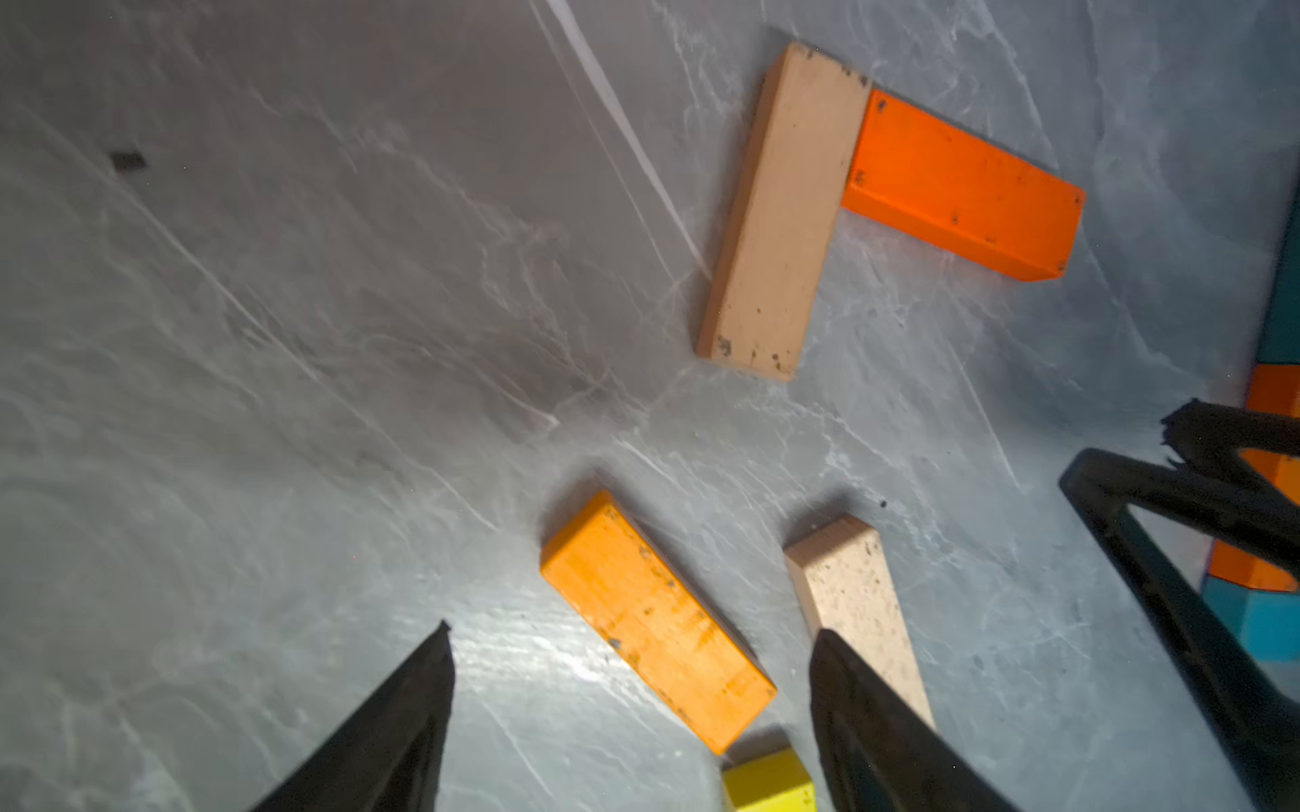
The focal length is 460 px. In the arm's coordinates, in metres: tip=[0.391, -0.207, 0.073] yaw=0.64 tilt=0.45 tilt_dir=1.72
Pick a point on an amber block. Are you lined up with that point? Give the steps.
Amber block: pixel (653, 618)
Spot straight below the gripper: (605, 570)
Error right in the image ~ 0.015 m
Error up in the image ~ -0.016 m
Image right, in the arm's axes = (cos(yaw), sin(yaw)) = (cos(0.64), sin(0.64)) = (0.802, 0.597)
Image up, in the arm's axes = (-sin(yaw), cos(yaw)) = (-0.597, 0.802)
Move = error right * image right + error up * image up = 0.015 * (0.802, 0.597) + (-0.016) * (-0.597, 0.802) = (0.022, -0.004) m
Target = tip + move = (0.391, -0.207) + (0.022, -0.004) = (0.413, -0.211) m
Distance to move = sqrt(0.022**2 + (-0.004)**2) = 0.022 m
Lined up (within 0.02 m)? 0.022 >= 0.02, so no
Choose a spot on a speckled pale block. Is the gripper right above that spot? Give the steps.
Speckled pale block: pixel (854, 605)
Spot straight below the gripper: (605, 570)
Error right in the image ~ 0.084 m
Error up in the image ~ -0.019 m
Image right, in the arm's axes = (cos(yaw), sin(yaw)) = (cos(0.64), sin(0.64)) = (0.802, 0.597)
Image up, in the arm's axes = (-sin(yaw), cos(yaw)) = (-0.597, 0.802)
Move = error right * image right + error up * image up = 0.084 * (0.802, 0.597) + (-0.019) * (-0.597, 0.802) = (0.079, 0.035) m
Target = tip + move = (0.391, -0.207) + (0.079, 0.035) = (0.470, -0.172) m
Distance to move = sqrt(0.079**2 + 0.035**2) = 0.086 m
Lined up (within 0.02 m)? 0.086 >= 0.02, so no
